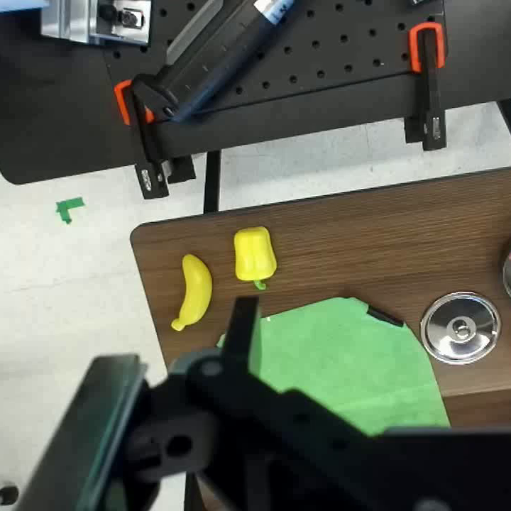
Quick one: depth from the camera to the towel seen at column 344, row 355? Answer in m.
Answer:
0.641 m.
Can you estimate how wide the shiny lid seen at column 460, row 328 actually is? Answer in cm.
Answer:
roughly 9.6 cm
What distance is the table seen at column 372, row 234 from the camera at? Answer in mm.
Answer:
Approximately 600 mm.
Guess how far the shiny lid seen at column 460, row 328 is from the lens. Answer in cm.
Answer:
Roughly 62.7 cm from the viewpoint.
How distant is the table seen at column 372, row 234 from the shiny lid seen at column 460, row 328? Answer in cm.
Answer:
Best guess: 15.8 cm.
